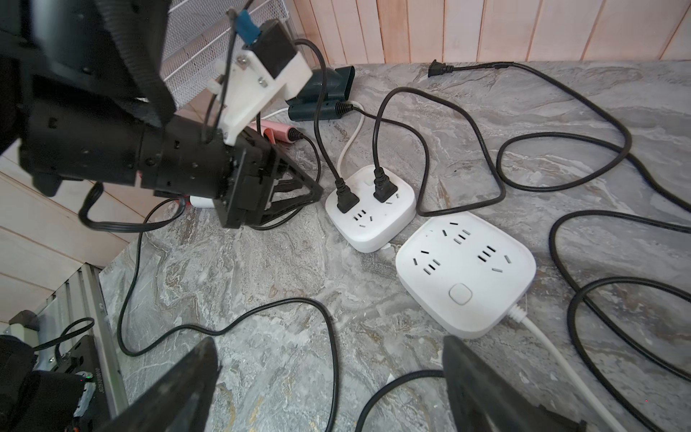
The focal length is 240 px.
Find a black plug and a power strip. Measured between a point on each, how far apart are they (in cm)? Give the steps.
Black plug: pixel (385, 188), depth: about 28.9 cm
Power strip: pixel (370, 224), depth: about 28.6 cm
Offset across the image: about 4.4 cm
Depth offset = 28.9 - 28.6 = 0.3 cm
Straight-line distance = sqrt(offset across the image^2 + depth offset^2) = sqrt(4.4^2 + 0.3^2) = 4.4 cm
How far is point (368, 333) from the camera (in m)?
0.249
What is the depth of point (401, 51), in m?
0.554
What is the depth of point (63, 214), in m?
0.478
